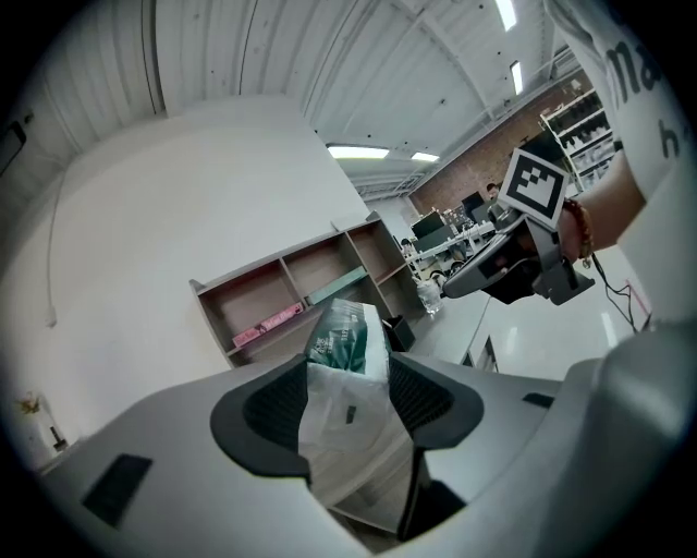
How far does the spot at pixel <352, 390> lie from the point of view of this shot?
Around 8.4 cm
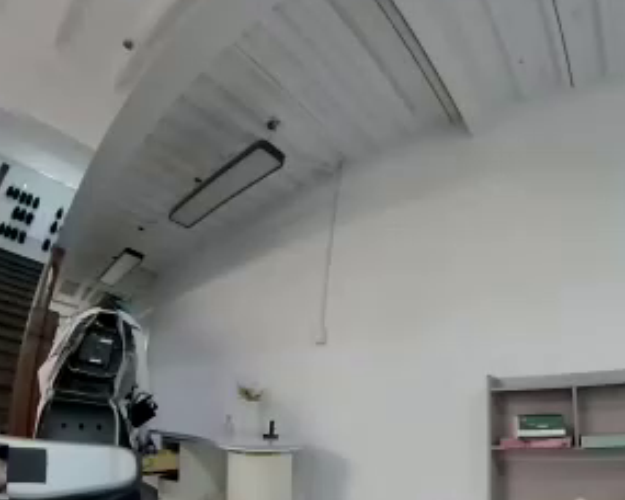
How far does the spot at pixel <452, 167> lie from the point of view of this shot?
Around 178.8 cm
